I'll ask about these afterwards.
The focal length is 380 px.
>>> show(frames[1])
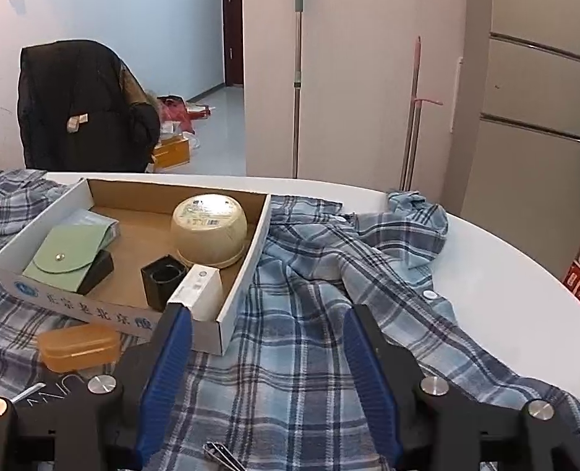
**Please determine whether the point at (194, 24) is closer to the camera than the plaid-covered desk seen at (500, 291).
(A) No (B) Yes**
(A) No

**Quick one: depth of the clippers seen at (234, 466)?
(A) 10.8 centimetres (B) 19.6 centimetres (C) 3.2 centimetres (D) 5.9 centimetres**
(B) 19.6 centimetres

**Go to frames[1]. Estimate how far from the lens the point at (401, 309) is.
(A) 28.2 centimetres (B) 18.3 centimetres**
(A) 28.2 centimetres

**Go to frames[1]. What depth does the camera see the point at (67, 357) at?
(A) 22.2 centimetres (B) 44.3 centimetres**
(A) 22.2 centimetres

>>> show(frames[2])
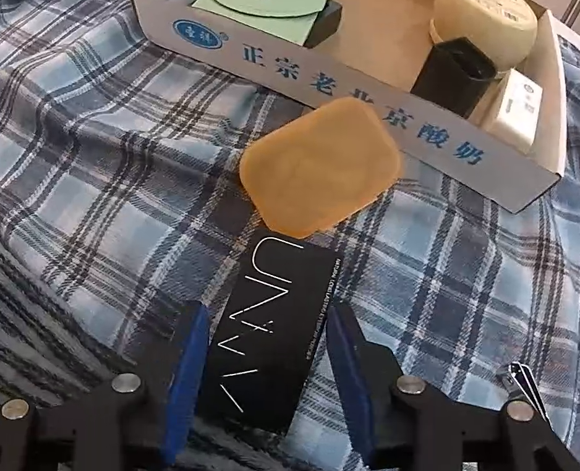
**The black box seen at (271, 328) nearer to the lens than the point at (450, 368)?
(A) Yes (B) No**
(A) Yes

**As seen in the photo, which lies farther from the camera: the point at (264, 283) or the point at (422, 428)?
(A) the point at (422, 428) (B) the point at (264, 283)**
(B) the point at (264, 283)

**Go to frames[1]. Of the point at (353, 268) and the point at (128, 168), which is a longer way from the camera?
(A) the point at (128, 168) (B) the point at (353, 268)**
(A) the point at (128, 168)

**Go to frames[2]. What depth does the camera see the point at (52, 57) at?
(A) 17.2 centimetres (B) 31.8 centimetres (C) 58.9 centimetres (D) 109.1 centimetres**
(A) 17.2 centimetres

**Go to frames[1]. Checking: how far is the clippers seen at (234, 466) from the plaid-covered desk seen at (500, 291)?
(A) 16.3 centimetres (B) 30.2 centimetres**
(B) 30.2 centimetres

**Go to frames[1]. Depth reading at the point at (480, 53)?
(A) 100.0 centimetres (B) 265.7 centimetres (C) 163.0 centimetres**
(A) 100.0 centimetres

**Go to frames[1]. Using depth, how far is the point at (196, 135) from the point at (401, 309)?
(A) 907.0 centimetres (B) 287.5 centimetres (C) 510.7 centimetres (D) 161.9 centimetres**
(B) 287.5 centimetres

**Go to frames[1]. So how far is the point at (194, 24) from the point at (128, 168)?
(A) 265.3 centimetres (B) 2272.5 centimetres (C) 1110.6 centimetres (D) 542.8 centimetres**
(A) 265.3 centimetres

